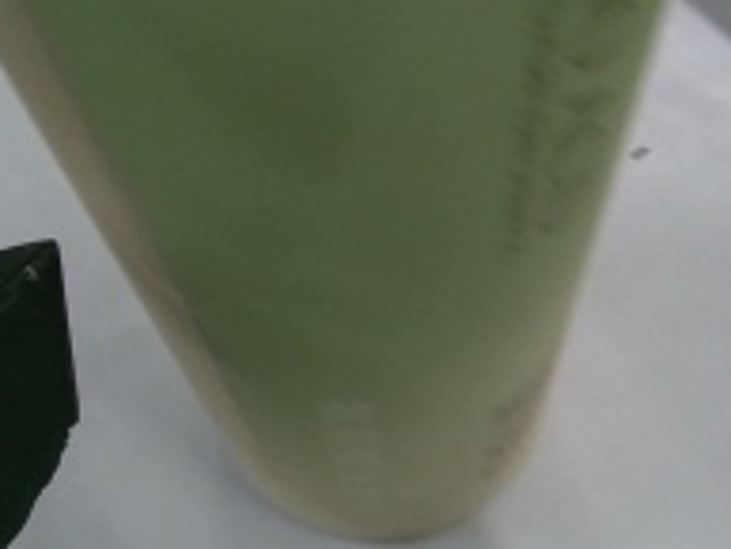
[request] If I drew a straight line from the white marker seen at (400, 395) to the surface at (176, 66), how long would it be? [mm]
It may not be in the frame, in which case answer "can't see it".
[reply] can't see it
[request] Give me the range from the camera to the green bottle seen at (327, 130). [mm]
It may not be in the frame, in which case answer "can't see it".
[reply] 71 mm
